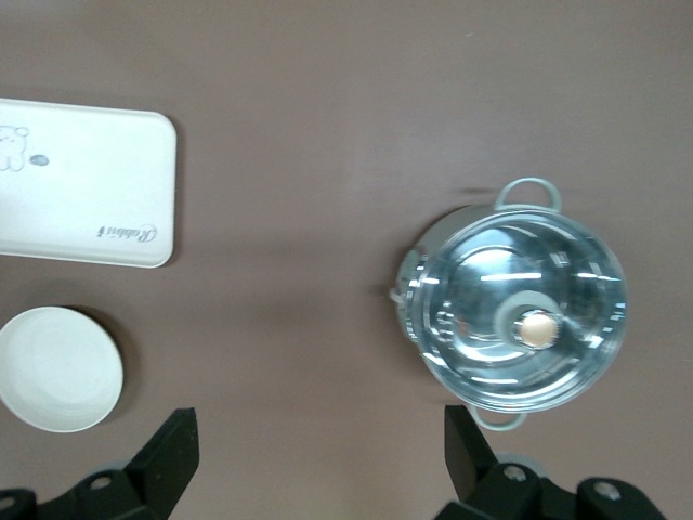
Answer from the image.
Q1. The spot at x=448, y=25 is how far from the camera? Use cm. A rough figure will do.
A1. 55 cm

Q2. Please report the distance between the lens and the spot at x=527, y=429. Use cm. A rough figure will do.
A2. 63 cm

Q3. Could you estimate how far the tray seen at x=81, y=184 is from the camera? Use cm. A rough figure will do.
A3. 60 cm

Q4. Does the spot at x=203, y=406 sit beyond the 120 cm mark from the camera?
A4. no

Q5. What's the depth to the pot seen at x=514, y=326? Use cm. A rough figure will do.
A5. 43 cm

